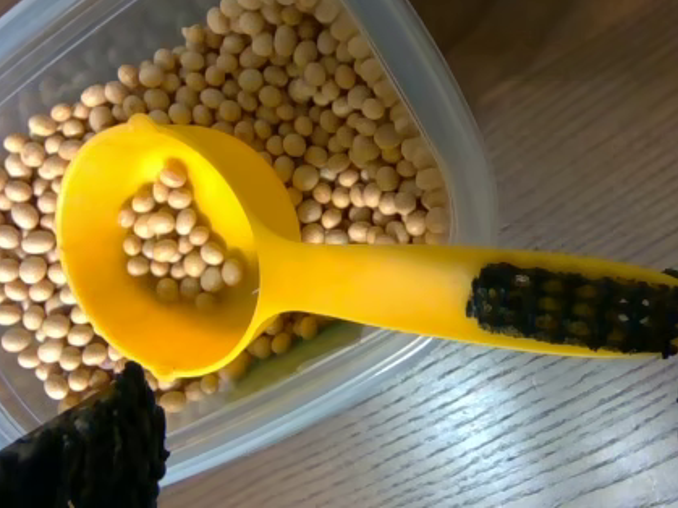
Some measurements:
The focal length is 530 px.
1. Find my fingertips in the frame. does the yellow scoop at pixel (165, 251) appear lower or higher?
higher
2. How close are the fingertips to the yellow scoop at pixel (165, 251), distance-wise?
roughly 9.7 cm
